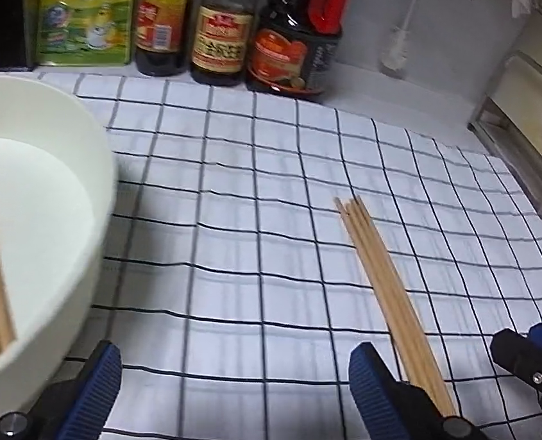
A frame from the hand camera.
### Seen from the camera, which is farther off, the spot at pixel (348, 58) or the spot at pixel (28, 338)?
the spot at pixel (348, 58)

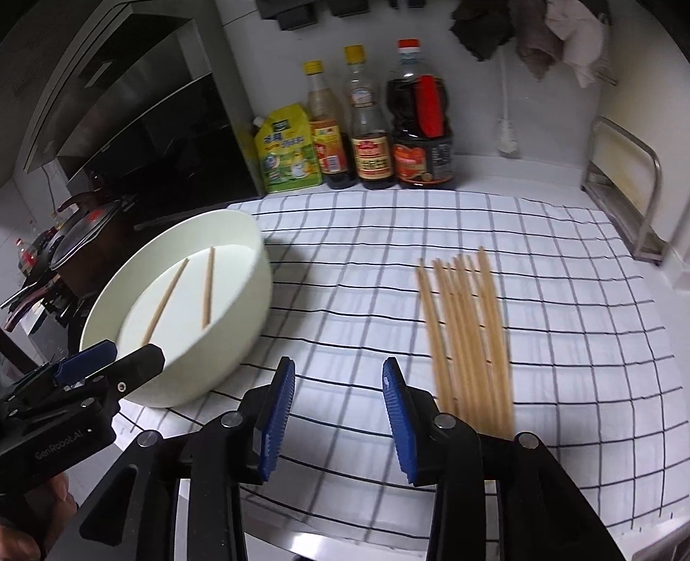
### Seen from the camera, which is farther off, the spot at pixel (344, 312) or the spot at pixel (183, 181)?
the spot at pixel (183, 181)

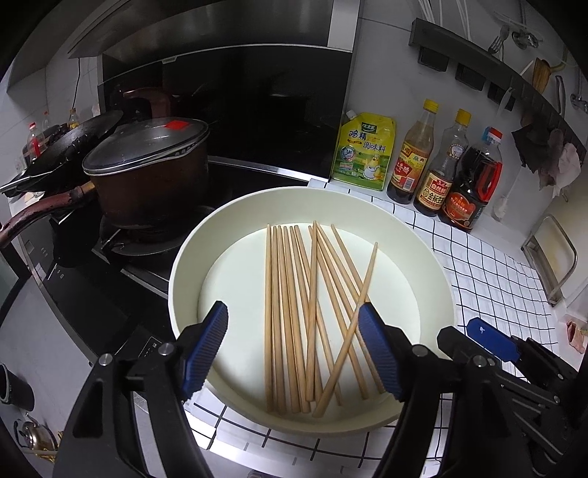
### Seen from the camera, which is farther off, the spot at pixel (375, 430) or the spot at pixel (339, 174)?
the spot at pixel (339, 174)

